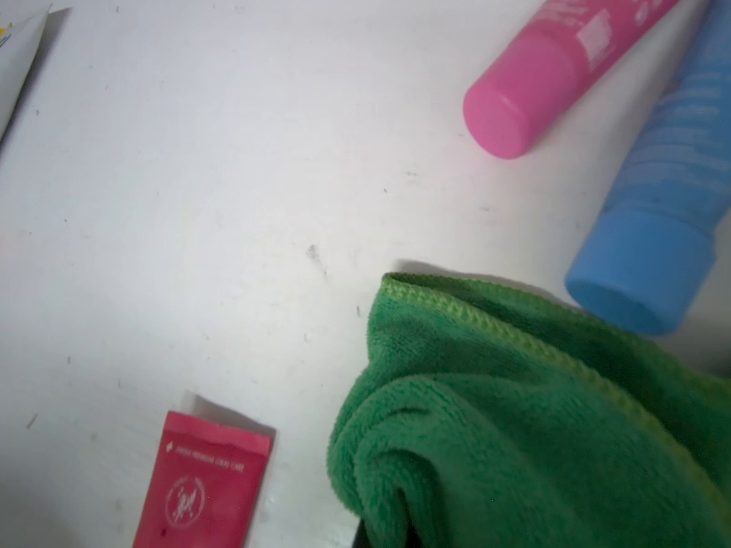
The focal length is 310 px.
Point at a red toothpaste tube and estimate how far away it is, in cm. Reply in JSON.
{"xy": [211, 461], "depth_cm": 11.7}
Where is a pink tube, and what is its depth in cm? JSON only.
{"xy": [580, 35], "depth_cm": 9.8}
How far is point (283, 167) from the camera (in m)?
0.145
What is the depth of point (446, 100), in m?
0.131
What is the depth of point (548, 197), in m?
0.112
